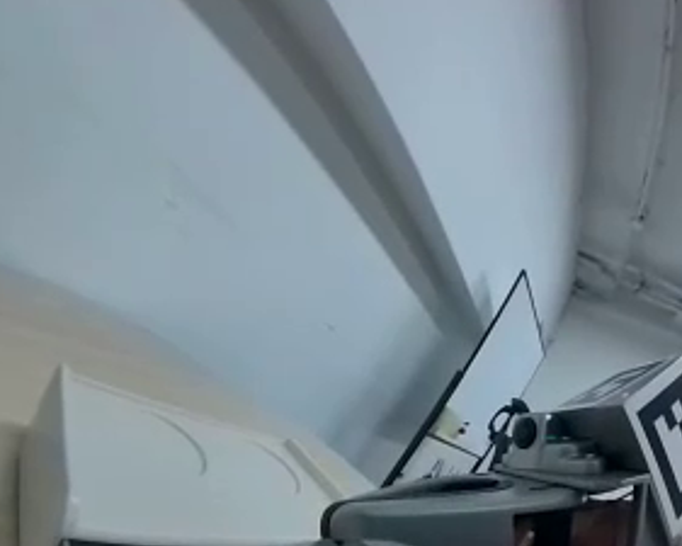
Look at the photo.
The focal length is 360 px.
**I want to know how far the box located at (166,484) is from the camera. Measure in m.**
0.172 metres

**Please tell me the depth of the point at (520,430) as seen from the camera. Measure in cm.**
18.8 centimetres

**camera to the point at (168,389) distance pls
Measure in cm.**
51.5 centimetres

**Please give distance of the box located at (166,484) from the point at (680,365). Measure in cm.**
27.5 centimetres

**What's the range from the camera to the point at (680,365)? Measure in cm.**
13.2 centimetres

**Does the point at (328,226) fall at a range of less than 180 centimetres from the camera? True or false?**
True

